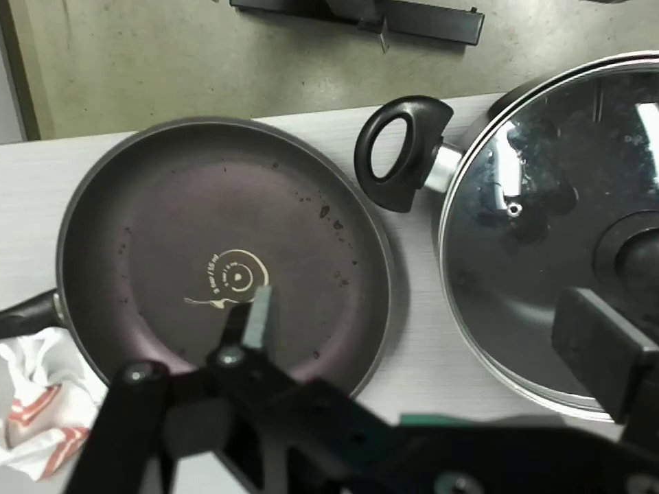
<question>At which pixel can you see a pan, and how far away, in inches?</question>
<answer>224,253, 19.8in</answer>
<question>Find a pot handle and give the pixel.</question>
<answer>420,151</answer>
